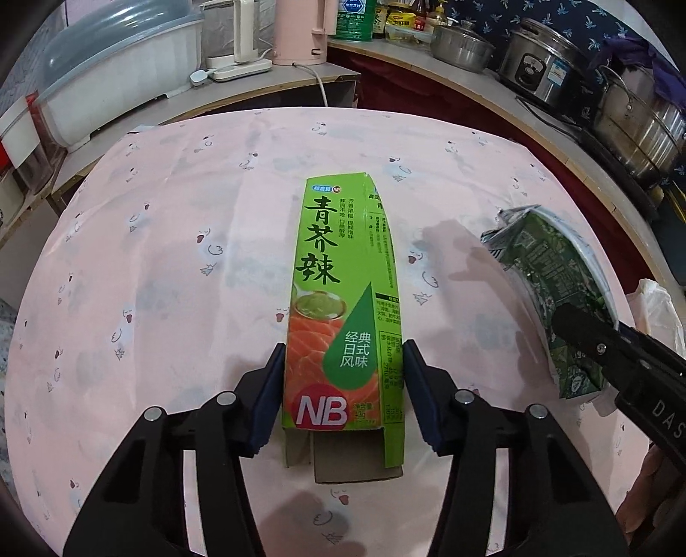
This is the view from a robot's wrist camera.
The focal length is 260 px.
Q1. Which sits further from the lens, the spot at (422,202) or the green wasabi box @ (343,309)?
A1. the spot at (422,202)

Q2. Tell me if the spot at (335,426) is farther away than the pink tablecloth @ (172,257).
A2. nope

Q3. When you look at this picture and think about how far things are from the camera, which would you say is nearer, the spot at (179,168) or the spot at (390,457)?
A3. the spot at (390,457)

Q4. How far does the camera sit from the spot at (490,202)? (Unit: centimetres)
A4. 21.4 cm

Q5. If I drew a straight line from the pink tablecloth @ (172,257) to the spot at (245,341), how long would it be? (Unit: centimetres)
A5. 8.5 cm

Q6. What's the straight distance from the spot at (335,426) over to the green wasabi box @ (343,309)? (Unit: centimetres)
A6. 5.1 cm

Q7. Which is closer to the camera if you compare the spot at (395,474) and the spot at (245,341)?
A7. the spot at (395,474)

